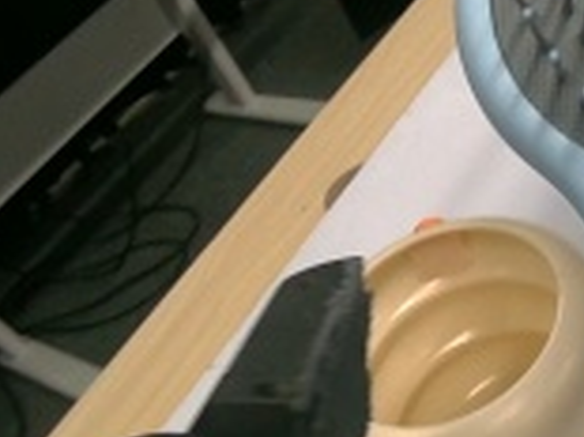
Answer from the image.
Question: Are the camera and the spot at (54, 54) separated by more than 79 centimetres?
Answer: Yes.

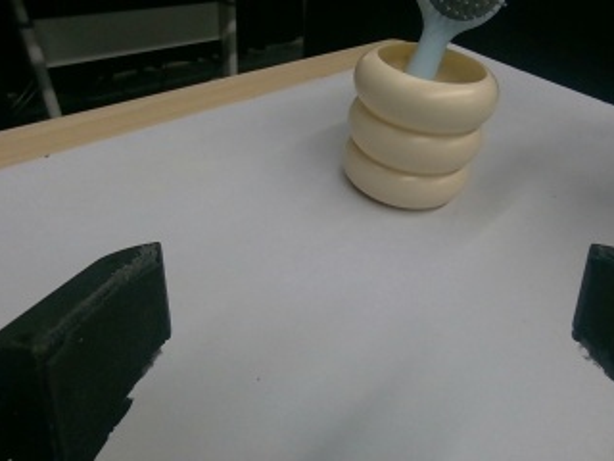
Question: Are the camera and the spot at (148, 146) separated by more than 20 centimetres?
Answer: Yes.

